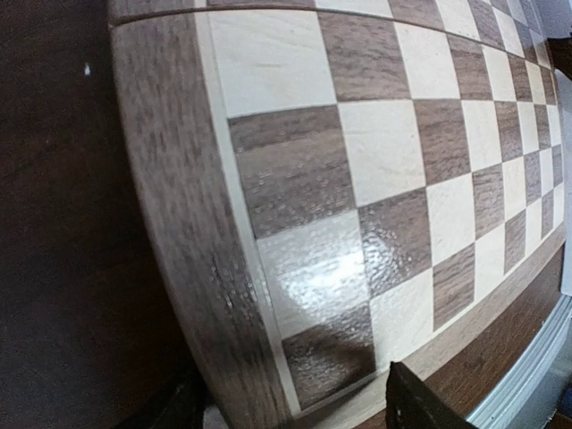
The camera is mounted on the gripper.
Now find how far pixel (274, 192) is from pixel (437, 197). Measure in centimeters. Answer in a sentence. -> distance from pixel (437, 197) to pixel (274, 192) is roughly 6.7 centimeters
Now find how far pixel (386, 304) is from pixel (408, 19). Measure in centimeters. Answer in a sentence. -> distance from pixel (408, 19) to pixel (386, 304) is roughly 10.9 centimeters
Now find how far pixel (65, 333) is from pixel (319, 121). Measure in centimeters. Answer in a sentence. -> distance from pixel (319, 121) to pixel (65, 333) is roughly 10.4 centimeters
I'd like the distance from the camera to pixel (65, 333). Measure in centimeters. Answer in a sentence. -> Pixel (65, 333) appears at a camera distance of 7.4 centimeters.
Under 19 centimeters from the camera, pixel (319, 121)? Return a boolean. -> true
